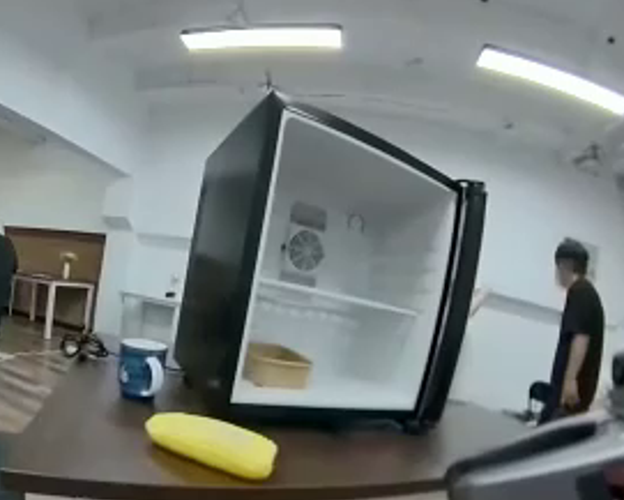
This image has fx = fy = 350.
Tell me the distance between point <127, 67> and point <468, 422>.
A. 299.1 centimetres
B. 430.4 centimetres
B
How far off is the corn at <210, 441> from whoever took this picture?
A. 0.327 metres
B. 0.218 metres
A
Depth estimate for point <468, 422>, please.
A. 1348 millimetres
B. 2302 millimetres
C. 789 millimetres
C
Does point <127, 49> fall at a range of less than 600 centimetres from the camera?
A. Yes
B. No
A
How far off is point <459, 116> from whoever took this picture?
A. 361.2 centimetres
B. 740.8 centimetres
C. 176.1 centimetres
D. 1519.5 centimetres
A
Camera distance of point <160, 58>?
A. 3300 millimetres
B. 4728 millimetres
A
